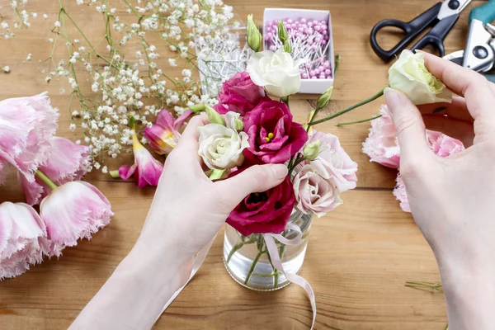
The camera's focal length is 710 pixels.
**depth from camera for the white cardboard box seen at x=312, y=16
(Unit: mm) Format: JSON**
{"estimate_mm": 824}

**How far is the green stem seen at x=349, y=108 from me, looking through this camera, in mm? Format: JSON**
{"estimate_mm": 554}

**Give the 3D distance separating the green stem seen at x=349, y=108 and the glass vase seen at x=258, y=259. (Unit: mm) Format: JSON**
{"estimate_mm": 195}

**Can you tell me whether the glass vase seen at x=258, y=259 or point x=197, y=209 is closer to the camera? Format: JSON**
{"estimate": "point x=197, y=209"}

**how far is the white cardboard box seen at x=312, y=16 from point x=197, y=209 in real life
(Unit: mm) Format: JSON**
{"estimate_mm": 346}

